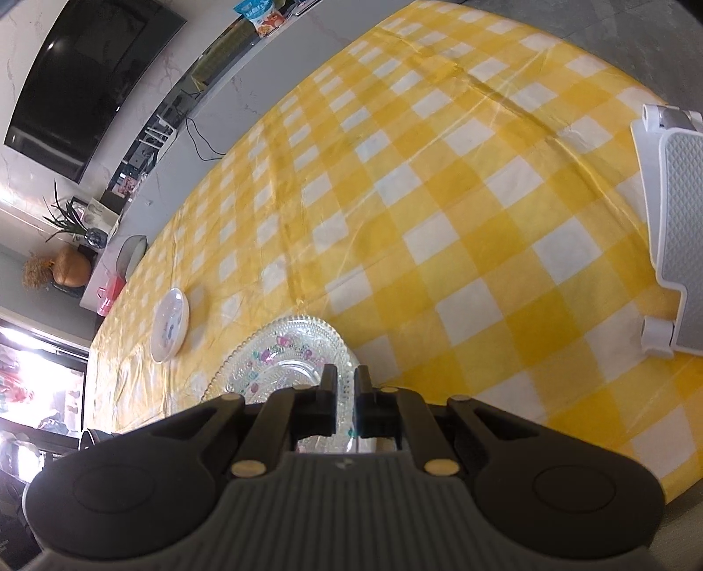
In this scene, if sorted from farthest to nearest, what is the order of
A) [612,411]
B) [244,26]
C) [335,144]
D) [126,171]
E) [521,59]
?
[126,171] → [244,26] → [335,144] → [521,59] → [612,411]

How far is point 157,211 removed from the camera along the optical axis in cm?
173.2

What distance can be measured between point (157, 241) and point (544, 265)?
0.630 m

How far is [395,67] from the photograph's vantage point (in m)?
0.292

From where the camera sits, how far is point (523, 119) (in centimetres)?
18.1

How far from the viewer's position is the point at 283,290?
0.268 m

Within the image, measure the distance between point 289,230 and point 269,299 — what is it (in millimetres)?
66

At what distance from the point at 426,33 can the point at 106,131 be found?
1.931 metres

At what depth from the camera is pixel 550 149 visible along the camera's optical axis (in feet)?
0.536

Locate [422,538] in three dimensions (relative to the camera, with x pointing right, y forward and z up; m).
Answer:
(0.011, 0.038, -0.036)

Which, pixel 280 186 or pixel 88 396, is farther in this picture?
pixel 88 396

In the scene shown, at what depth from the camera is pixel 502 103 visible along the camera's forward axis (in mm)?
196

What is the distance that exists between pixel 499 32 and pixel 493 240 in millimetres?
242

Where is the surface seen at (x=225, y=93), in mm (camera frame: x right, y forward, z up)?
(-589, 1310, 987)

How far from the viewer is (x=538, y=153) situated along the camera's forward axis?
169 millimetres

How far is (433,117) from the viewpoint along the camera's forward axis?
23.3cm

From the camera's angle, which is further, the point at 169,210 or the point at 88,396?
the point at 169,210

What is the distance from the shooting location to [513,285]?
15.8 cm

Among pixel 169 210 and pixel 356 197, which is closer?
pixel 356 197

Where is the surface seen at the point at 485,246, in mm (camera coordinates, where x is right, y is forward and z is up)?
(79, 175, 28)

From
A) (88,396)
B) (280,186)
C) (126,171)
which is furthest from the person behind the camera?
(126,171)

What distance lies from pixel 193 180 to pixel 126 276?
2.168 ft

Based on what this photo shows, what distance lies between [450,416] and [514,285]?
10.3 cm
